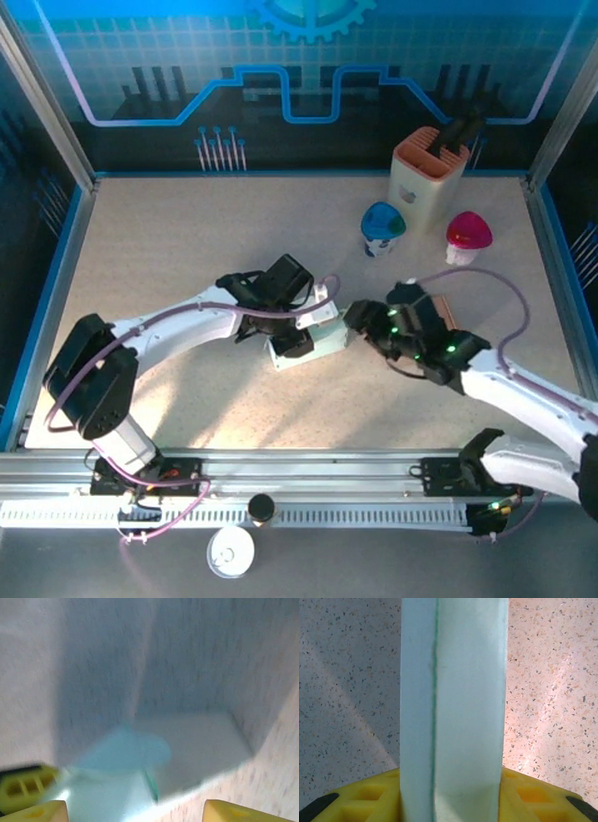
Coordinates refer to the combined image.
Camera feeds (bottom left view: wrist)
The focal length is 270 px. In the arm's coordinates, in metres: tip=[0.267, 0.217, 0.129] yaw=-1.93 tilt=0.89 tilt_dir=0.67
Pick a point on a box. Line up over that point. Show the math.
Box: pixel (198, 747)
Spot straight below the gripper: (271, 760)
Error right in the picture ≈ -0.020 m
Error up in the picture ≈ 0.014 m
Picture right, in the arm's axes = (cos(yaw), sin(yaw)) = (cos(-1.93), sin(-1.93)) = (-0.352, -0.936)
Picture up, in the arm's axes = (-sin(yaw), cos(yaw)) = (0.936, -0.352)
Move = error right × picture right + error up × picture up = -0.020 × (-0.352, -0.936) + 0.014 × (0.936, -0.352) = (0.020, 0.014) m
Goal = tip + move = (0.267, 0.217) + (0.020, 0.014) = (0.287, 0.231) m
Length of the move = √(0.020² + 0.014²) = 0.024 m
Lined up before the move (within 0.02 m)? 0.024 ≥ 0.02, so no
